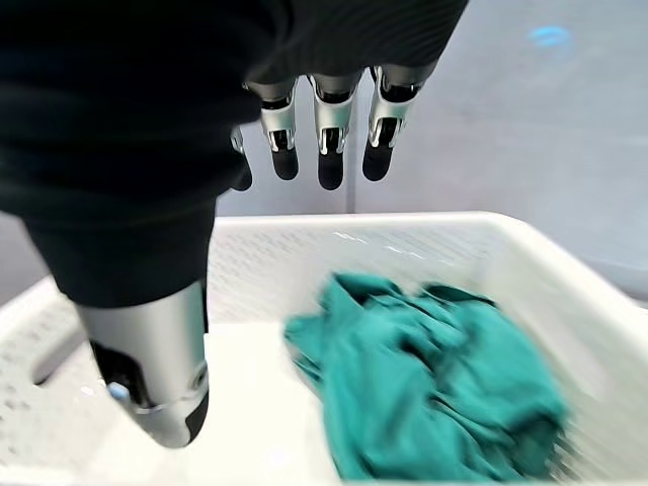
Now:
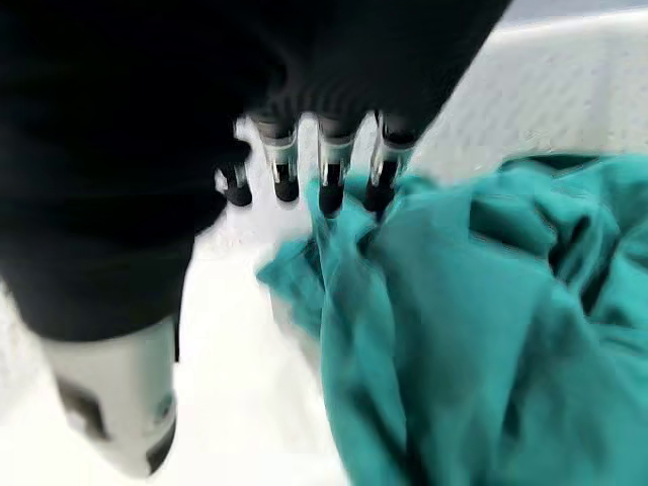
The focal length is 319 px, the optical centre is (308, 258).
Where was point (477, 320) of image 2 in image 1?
[337, 413]
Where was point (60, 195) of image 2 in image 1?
on the gripper
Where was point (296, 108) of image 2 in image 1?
on the gripper
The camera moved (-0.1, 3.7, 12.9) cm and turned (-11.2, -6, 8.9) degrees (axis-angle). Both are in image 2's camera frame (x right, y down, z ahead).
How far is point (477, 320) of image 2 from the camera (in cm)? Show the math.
Match in image 1: (337, 413)
Lens distortion: small
With the camera's turn undone = (337, 413) rotated by (11.2, 6, -8.9) degrees = (386, 336)
Shift in x = 386 − 477 = -91 px
Pixels from centre = 386 − 308 = 78 px
Depth = (focal length × move right − pixels from centre × move ahead) ÷ shift = (319 × (-0.1) − 78 × 12.9) ÷ (-91) = (-31.9 − 1006.2) ÷ (-91) = -1038.1 ÷ (-91) = 11.4 cm
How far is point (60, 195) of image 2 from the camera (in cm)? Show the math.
Match in image 1: it moves with the camera, so can't triangulate
Estimated depth ≈ 4.5 cm
